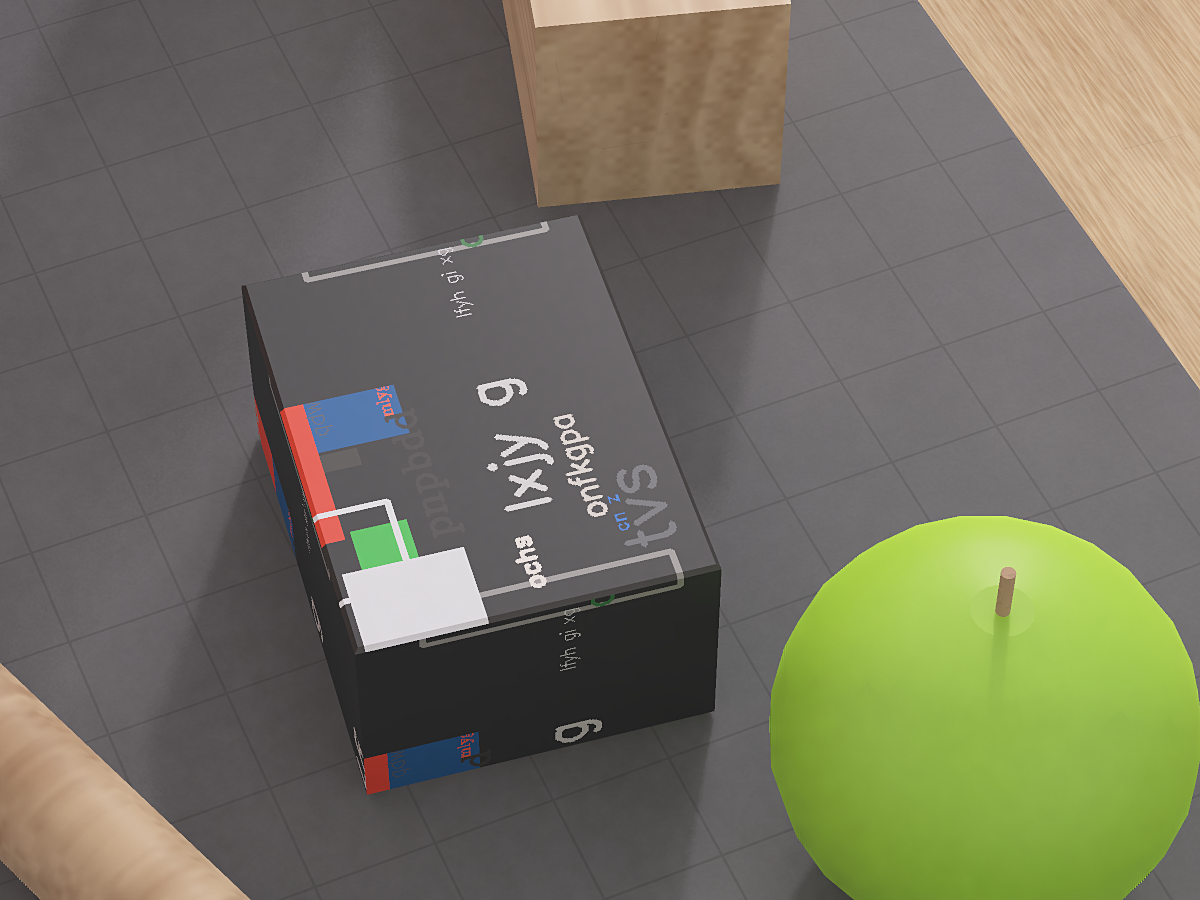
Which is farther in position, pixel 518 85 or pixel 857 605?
pixel 518 85

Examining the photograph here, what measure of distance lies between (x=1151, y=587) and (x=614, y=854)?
11.8 cm

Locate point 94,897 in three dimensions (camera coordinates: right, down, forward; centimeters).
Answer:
(-8.5, 7.6, 58.4)

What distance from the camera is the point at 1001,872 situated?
562 millimetres

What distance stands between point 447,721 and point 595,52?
14.8cm

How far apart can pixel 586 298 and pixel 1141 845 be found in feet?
0.489

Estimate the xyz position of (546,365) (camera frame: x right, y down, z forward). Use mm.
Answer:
(-10, -15, 631)

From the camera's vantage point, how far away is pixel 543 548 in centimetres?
60.4

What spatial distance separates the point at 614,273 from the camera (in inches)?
27.78

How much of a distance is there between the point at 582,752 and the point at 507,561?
47 mm

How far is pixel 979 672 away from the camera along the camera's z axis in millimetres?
560

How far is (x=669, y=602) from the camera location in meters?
0.605

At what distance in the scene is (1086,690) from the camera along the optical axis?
0.561 m

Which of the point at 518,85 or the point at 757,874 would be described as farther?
the point at 518,85

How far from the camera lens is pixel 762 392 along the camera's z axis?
26.98 inches

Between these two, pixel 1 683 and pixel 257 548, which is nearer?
pixel 1 683

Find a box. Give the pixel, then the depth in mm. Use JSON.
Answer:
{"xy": [482, 502], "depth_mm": 611}

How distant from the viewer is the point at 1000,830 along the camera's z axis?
21.99 inches
